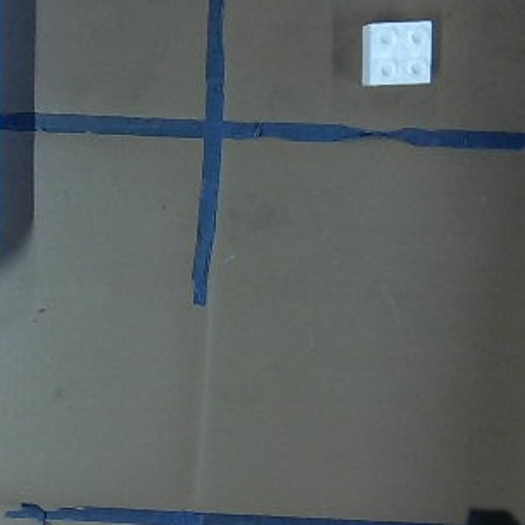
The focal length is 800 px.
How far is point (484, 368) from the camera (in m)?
0.47
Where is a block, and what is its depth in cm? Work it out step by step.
Pixel: (398, 59)
Edges: (363, 53), (430, 53)
Apparent size = 430 − 363 = 67 px
True size ≈ 3.5 cm
Distance from the camera = focal length × true size / apparent size = 800 × 3.5 / 67 = 41.8 cm
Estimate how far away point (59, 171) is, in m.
0.45
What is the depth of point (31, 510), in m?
0.50
